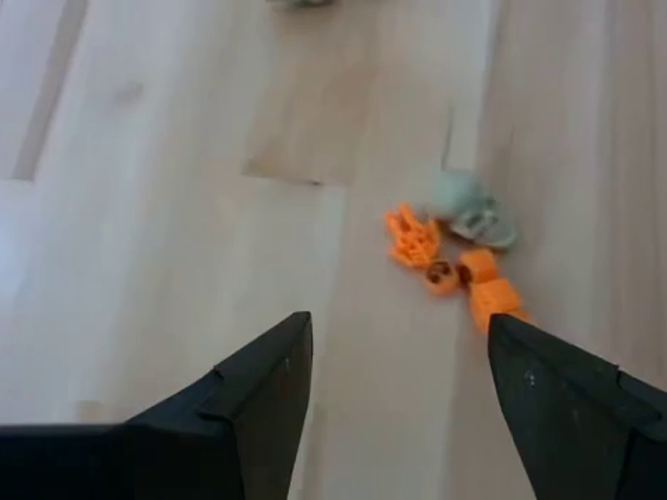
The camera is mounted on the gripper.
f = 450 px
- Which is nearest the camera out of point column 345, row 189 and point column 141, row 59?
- point column 345, row 189
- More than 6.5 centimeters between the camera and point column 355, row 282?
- yep
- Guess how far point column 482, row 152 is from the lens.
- approximately 16.6 centimeters
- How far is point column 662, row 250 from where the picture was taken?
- approximately 14.8 centimeters
